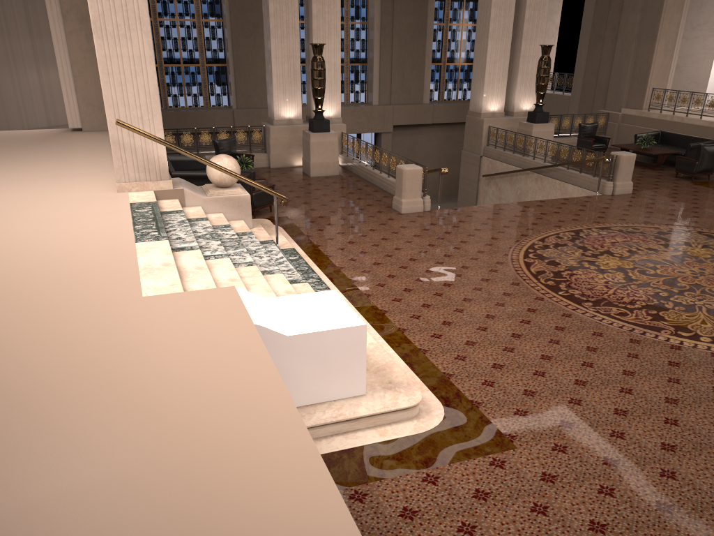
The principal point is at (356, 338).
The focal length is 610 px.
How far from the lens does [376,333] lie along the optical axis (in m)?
6.72

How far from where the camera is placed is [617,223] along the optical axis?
10.9 metres

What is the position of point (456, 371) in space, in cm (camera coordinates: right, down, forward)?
(97, 32, 598)

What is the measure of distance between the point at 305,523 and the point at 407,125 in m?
22.8

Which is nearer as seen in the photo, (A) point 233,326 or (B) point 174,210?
(A) point 233,326

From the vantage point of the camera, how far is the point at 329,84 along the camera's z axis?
15109mm

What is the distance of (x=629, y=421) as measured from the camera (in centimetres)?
522

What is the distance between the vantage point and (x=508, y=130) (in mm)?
16989

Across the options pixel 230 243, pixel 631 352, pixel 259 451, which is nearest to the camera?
pixel 259 451

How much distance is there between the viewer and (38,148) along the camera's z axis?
11.7 meters

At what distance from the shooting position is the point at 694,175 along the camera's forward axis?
46.0 feet

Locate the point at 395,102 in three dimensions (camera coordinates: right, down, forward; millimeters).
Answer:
(1430, -8702, 22707)

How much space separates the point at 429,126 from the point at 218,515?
23.2 m

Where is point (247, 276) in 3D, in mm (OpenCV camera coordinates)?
(-1189, -669, 6651)

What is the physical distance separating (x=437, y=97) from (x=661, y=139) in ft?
31.7

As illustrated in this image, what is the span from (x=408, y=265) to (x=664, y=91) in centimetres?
1353

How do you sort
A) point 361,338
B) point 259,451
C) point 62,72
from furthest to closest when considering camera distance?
point 62,72
point 361,338
point 259,451

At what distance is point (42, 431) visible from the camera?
3354mm

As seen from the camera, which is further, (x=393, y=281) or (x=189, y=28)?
(x=189, y=28)

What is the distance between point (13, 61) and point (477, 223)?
16.3m

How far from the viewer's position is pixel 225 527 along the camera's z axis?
8.90ft

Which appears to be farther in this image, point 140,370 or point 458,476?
point 458,476

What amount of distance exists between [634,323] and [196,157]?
19.0 feet
